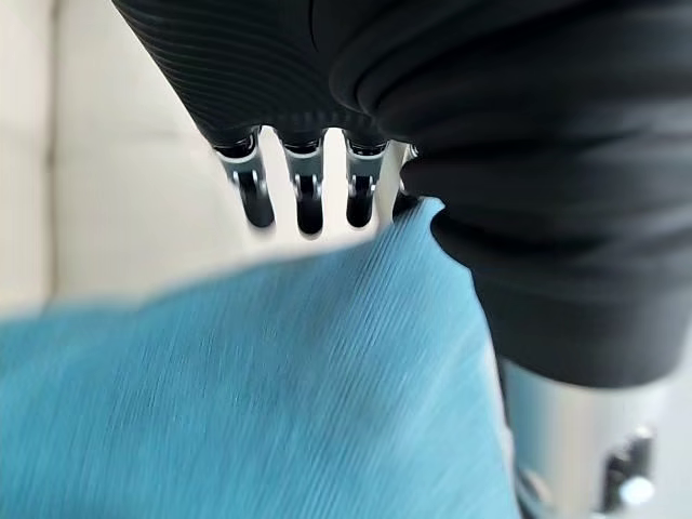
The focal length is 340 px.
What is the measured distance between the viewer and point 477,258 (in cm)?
7.0

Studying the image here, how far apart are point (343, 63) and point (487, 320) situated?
0.210ft

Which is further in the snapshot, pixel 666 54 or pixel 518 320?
pixel 518 320

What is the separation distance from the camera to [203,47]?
0.251 feet

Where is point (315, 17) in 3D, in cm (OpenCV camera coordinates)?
(-0.7, -4.9, 6.4)

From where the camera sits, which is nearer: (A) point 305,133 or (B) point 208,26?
(B) point 208,26

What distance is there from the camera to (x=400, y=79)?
0.063m

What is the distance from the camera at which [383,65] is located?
2.45 inches

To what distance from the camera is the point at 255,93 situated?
90 millimetres

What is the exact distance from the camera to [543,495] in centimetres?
9.3

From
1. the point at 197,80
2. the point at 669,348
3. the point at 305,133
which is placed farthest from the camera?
the point at 305,133

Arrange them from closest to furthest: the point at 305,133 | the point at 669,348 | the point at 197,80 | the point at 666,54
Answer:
the point at 666,54 < the point at 669,348 < the point at 197,80 < the point at 305,133

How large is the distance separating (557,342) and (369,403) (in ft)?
0.202

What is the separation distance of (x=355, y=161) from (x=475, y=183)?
86 millimetres

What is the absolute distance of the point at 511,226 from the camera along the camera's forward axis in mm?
63

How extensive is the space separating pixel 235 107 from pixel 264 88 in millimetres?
14

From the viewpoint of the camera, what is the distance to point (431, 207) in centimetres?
13.0

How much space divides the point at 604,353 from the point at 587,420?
0.065 ft

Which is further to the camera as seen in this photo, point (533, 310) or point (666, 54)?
point (533, 310)

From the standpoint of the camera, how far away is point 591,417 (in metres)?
0.074

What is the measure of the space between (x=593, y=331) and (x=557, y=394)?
19 millimetres

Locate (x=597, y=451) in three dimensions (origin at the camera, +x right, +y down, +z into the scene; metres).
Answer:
(0.058, 0.041, 0.080)

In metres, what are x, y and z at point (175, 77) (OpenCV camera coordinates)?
(-0.046, -0.052, 0.088)
